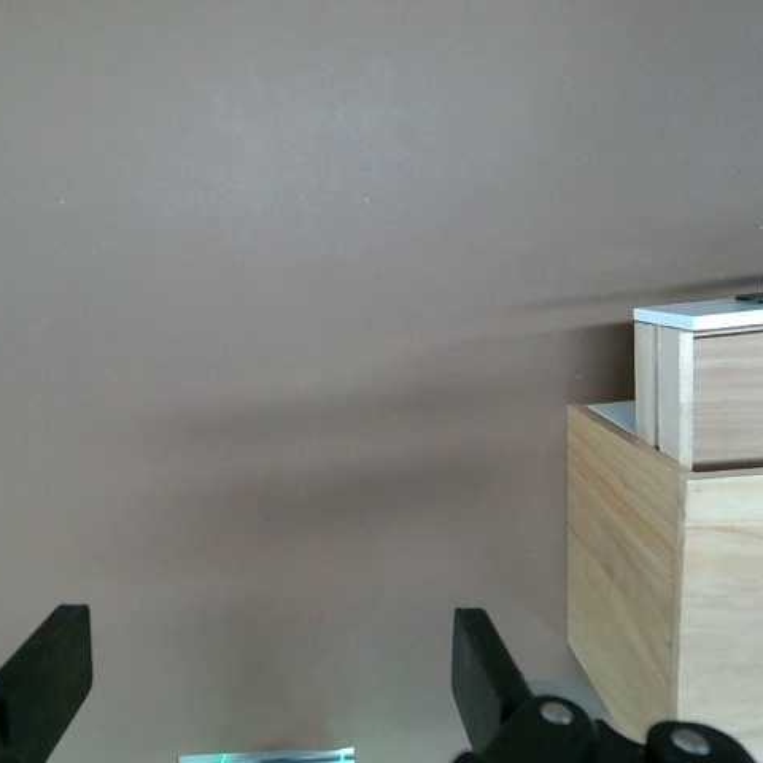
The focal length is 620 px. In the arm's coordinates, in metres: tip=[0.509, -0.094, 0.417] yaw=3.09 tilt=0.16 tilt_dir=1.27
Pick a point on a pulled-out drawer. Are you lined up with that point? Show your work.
Pulled-out drawer: at (746, 390)
Going straight down, the gripper lands at: (319, 348)
Gap right in the image ≈ 0.315 m
Gap up in the image ≈ -0.015 m
Image right, in the arm's axes = (cos(yaw), sin(yaw)) = (cos(3.09), sin(3.09)) = (-0.999, 0.052)
Image up, in the arm's axes = (-sin(yaw), cos(yaw)) = (-0.052, -0.999)
Move = gap right · image right + gap up · image up = 0.315 · (-0.999, 0.052) + (-0.015) · (-0.052, -0.999) = (-0.314, 0.031) m
Target = tip + move = (0.509, -0.094) + (-0.314, 0.031) = (0.195, -0.063) m
Length of the move = √((-0.314)² + 0.031²) = 0.316 m
Lined up (within 0.02 m)? 0.316 ≥ 0.02, so no
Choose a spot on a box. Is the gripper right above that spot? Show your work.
Box: at (689, 620)
Going straight down, the gripper lands at: (319, 348)
Gap right in the image ≈ 0.244 m
Gap up in the image ≈ -0.148 m
Image right, in the arm's axes = (cos(yaw), sin(yaw)) = (cos(3.09), sin(3.09)) = (-0.999, 0.052)
Image up, in the arm's axes = (-sin(yaw), cos(yaw)) = (-0.052, -0.999)
Move = gap right · image right + gap up · image up = 0.244 · (-0.999, 0.052) + (-0.148) · (-0.052, -0.999) = (-0.236, 0.161) m
Target = tip + move = (0.509, -0.094) + (-0.236, 0.161) = (0.273, 0.067) m
Length of the move = √((-0.236)² + 0.161²) = 0.286 m
Lined up (within 0.02 m)? 0.286 ≥ 0.02, so no
